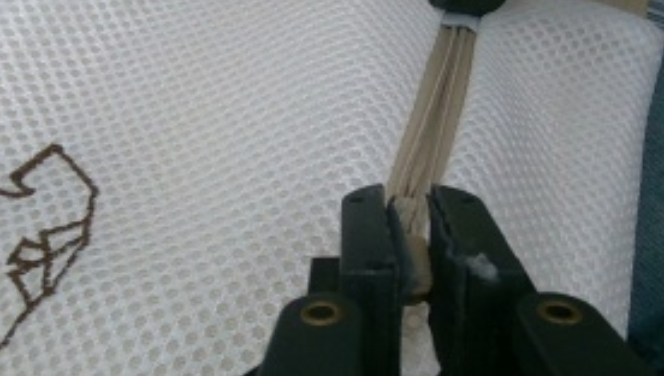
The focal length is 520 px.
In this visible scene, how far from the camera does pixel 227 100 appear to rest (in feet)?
0.551

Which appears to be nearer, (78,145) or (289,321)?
(289,321)

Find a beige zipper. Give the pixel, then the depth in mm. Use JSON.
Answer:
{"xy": [439, 104], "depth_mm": 165}

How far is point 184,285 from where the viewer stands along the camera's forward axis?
139 mm

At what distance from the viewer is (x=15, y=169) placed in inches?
5.98

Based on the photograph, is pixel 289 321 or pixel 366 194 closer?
pixel 289 321

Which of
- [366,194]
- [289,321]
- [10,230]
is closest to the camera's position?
[289,321]

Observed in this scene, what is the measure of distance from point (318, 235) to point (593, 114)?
0.098 meters

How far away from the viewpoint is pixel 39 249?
14.3 centimetres

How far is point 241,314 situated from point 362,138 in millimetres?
65

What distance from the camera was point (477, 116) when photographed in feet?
0.529

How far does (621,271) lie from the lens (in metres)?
0.149

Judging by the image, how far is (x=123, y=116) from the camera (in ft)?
0.534

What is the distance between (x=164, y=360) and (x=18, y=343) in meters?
0.043

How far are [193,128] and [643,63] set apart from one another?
0.484 ft

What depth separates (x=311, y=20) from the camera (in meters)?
0.184

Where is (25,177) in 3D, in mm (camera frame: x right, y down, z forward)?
(-86, -3, 151)

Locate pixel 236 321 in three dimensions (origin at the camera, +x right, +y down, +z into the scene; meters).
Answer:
(-0.022, 0.031, 0.122)
